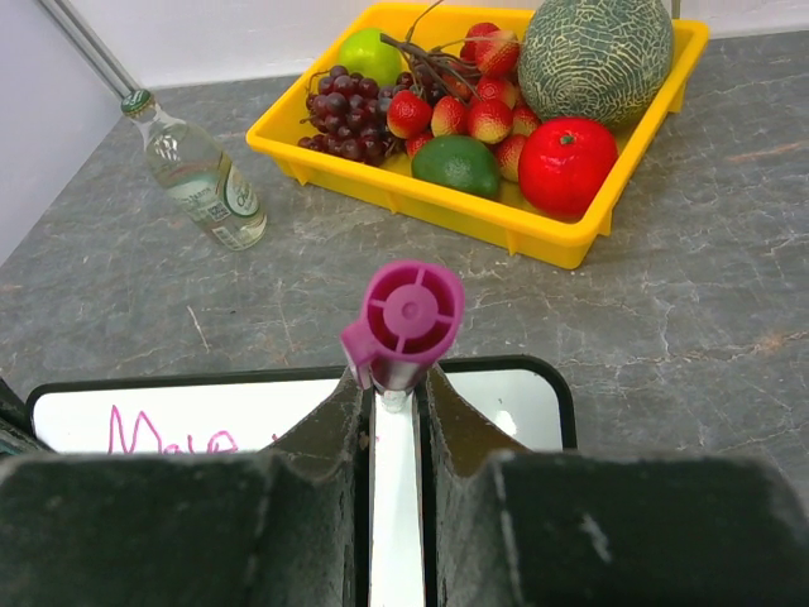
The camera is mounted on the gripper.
Prompt: Which of the bottle at (x=192, y=167) or the melon could be slid right, as the camera sees it, without getting any closer to the other?
A. the bottle
B. the melon
Response: B

Prompt: Which direction, right or left, would a camera pan that heads away from the melon?
A. right
B. left
Response: B

Prompt: For someone looking through this camera's viewfinder, is the bottle at (x=192, y=167) on their left or right?
A. right
B. left
Response: B

